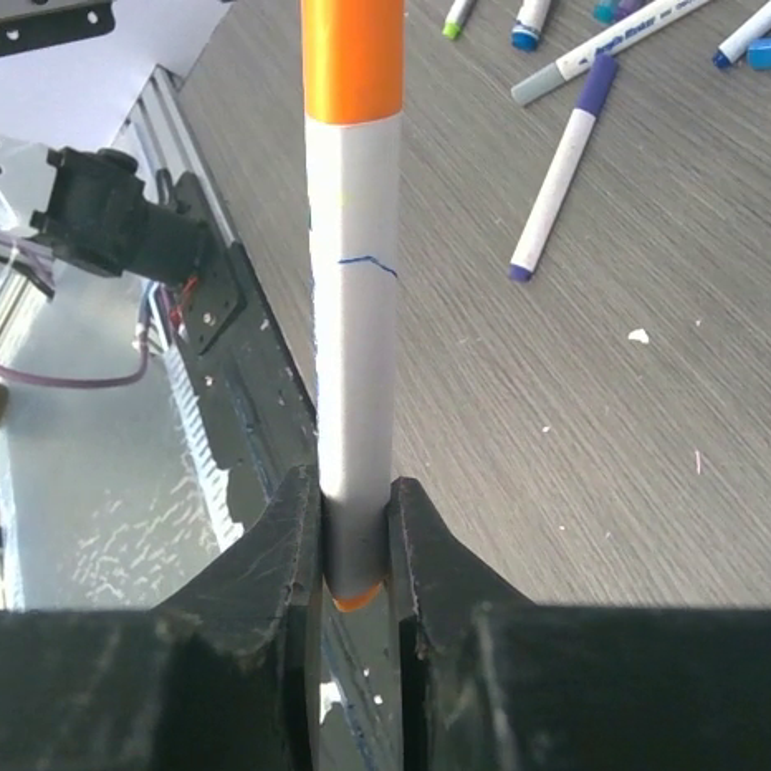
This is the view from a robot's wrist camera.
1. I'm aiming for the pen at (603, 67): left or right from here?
The pen at (603, 67)? right.
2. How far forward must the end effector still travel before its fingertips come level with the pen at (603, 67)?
I'd say 28.6 cm.
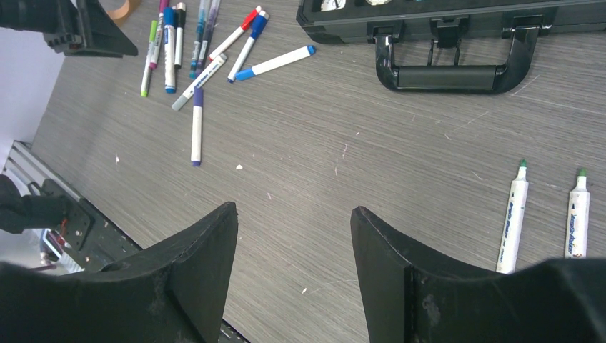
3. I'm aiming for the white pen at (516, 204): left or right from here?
The white pen at (516, 204)? right.
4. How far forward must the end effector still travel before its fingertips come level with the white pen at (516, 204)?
I'd say 7.3 cm.
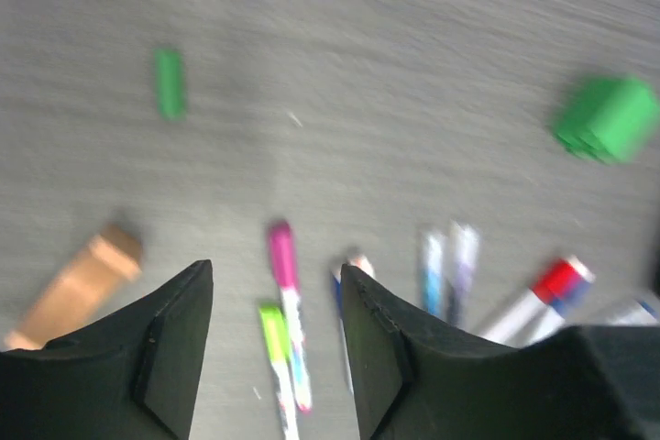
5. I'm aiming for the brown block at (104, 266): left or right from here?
The brown block? left.
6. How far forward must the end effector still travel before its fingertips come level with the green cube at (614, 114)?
I'd say 11.5 cm.
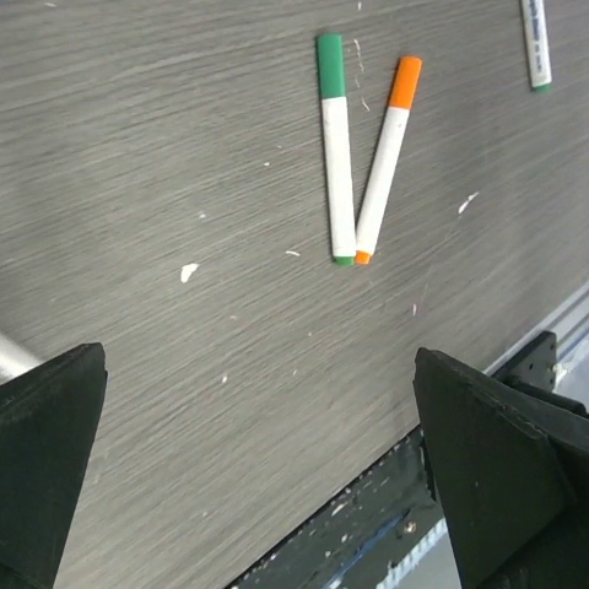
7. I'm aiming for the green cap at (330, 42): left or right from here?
The green cap at (330, 42)? right.
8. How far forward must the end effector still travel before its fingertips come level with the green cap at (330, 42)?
I'd say 18.8 cm.
